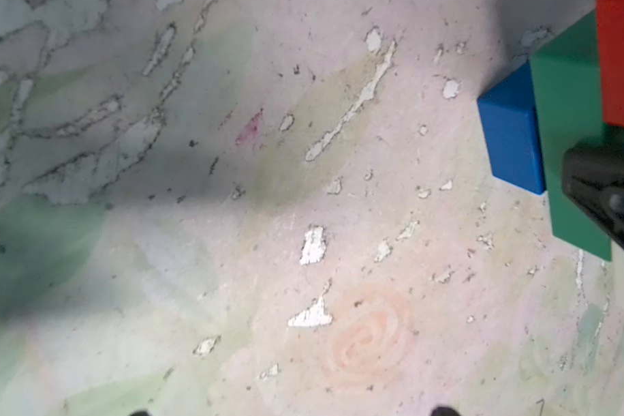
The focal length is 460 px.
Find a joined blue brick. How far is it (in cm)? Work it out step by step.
Location: (507, 107)
Edge pixels: (503, 79), (517, 185)
Size in the image = √((517 − 503)² + (185 − 79)²) = 107 px
True size ≈ 3.4 cm
Depth = focal length × true size / size in the image = 460 × 3.4 / 107 = 14.6 cm
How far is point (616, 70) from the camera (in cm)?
10.3
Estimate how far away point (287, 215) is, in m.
0.13
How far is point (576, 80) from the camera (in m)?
0.11
